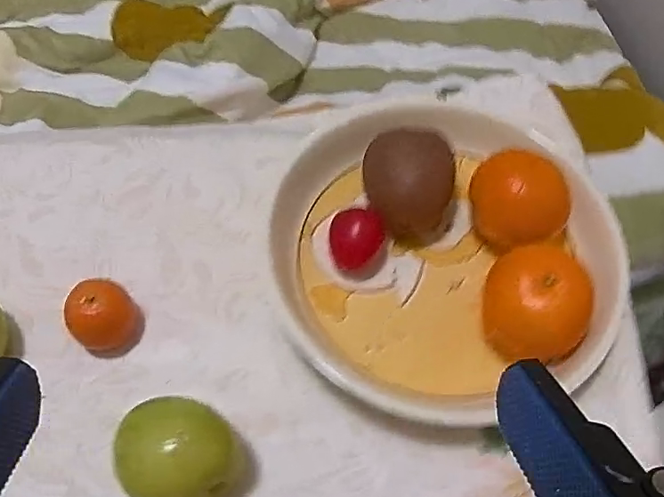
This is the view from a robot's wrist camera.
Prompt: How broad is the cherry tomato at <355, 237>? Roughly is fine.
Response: Best guess: 1 inch.

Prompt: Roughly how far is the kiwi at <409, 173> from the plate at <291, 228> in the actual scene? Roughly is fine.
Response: Around 3 inches.

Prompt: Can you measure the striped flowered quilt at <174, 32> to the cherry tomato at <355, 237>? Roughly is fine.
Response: Estimated: 21 inches.

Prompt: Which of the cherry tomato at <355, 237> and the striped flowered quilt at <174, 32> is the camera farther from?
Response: The striped flowered quilt, I'd say.

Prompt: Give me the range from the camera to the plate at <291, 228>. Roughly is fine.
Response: Somewhere near 12 inches.

